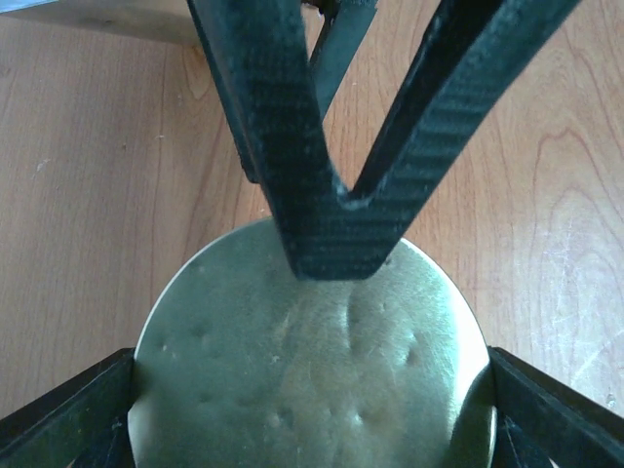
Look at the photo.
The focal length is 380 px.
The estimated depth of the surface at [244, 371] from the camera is 83 mm.
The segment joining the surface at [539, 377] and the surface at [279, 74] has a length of 74 mm.
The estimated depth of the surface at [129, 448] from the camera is 87 mm.
